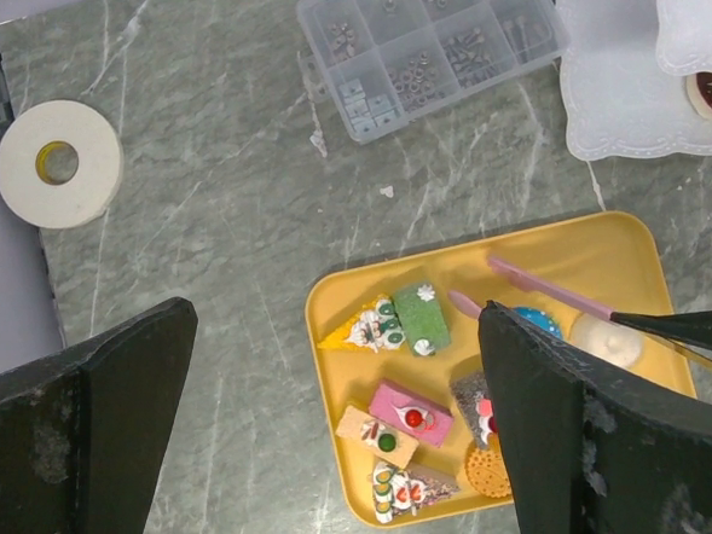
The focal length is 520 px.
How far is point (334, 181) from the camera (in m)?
0.479
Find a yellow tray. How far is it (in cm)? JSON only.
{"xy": [592, 253], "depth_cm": 45.8}
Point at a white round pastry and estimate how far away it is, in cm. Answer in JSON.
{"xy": [600, 337], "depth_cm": 42.8}
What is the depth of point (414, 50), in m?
0.444
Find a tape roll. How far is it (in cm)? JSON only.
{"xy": [52, 202], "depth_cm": 48.2}
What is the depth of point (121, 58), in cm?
50.0
